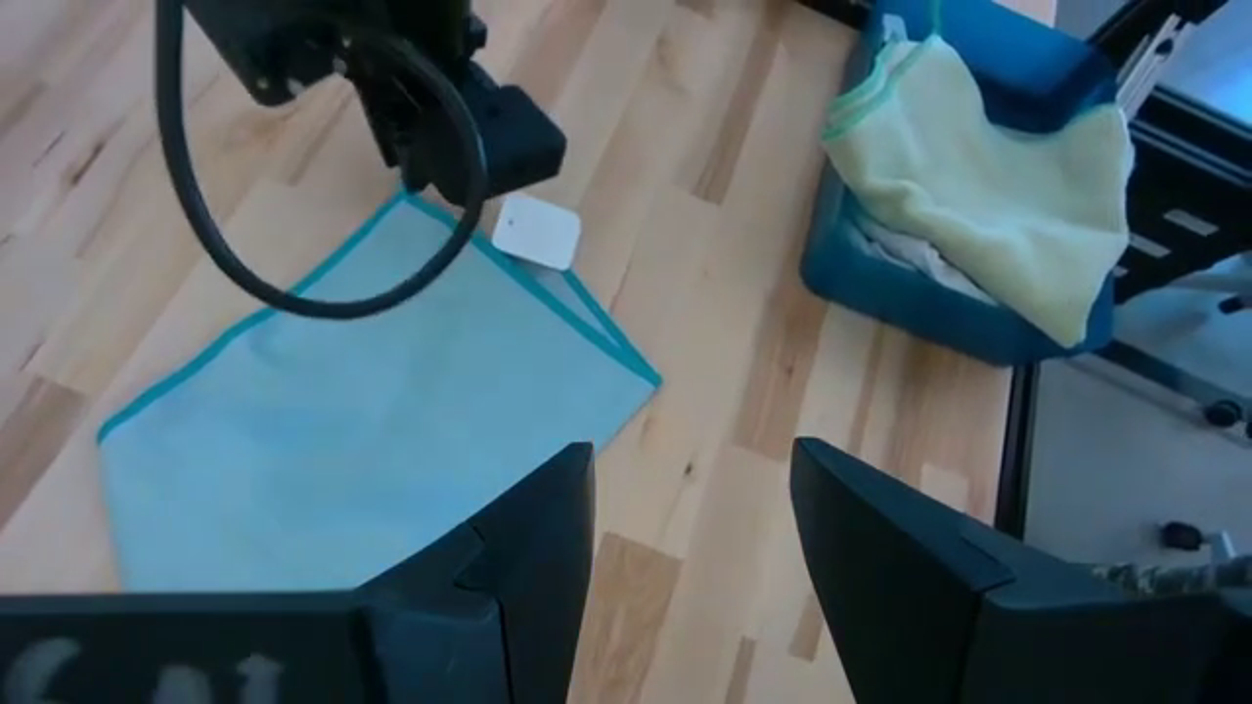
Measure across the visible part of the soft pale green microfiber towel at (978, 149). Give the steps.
Real size ≈ 18.0 cm
Endpoints: (870, 76), (1124, 249)
Apparent size = √((1124 - 870)² + (249 - 76)²) = 307 px
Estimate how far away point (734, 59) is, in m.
0.476
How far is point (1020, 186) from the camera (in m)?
0.442
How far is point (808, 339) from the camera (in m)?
0.412
